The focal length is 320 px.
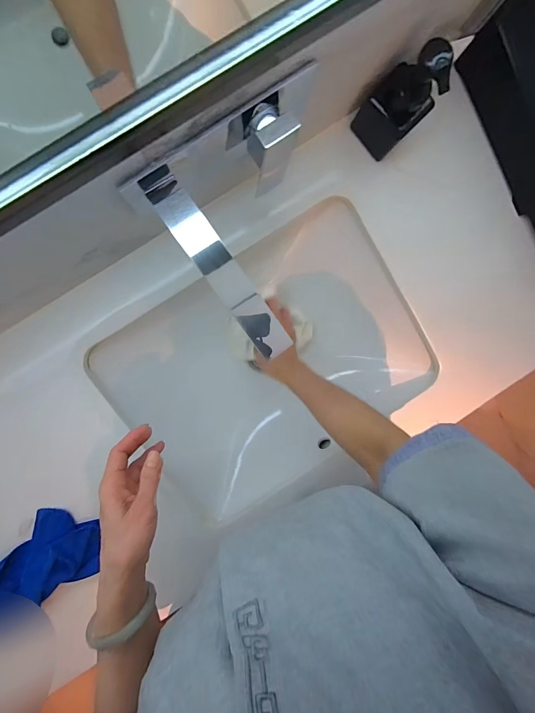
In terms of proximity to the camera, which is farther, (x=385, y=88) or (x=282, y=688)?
(x=385, y=88)

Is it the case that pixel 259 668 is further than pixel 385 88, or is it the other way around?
pixel 385 88

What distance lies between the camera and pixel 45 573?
0.463m

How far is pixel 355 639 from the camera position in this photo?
0.625 ft

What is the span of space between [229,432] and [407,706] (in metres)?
0.437

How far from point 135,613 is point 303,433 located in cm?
35.6

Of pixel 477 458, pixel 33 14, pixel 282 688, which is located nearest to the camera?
pixel 282 688

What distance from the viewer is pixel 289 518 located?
0.326 metres

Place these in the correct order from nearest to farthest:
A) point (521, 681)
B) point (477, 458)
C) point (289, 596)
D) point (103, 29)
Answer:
point (521, 681), point (289, 596), point (477, 458), point (103, 29)

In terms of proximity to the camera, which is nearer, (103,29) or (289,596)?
(289,596)

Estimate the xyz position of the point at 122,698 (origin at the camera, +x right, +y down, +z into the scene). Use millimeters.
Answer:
(-132, 312, 293)

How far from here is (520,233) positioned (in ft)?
1.677

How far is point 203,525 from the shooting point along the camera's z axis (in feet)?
1.708

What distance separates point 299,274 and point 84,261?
0.338m

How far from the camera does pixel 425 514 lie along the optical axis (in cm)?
23.8

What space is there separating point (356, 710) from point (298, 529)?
0.439 ft

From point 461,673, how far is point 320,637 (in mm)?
77

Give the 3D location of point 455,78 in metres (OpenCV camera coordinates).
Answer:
(0.278, -0.411, 0.475)

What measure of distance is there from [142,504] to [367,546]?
0.218 m

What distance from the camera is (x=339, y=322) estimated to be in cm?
59.2

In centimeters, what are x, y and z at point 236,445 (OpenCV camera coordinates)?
(-5.6, 16.0, 57.3)

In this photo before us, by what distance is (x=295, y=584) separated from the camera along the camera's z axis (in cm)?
23.8

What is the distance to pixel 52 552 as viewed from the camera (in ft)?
1.545
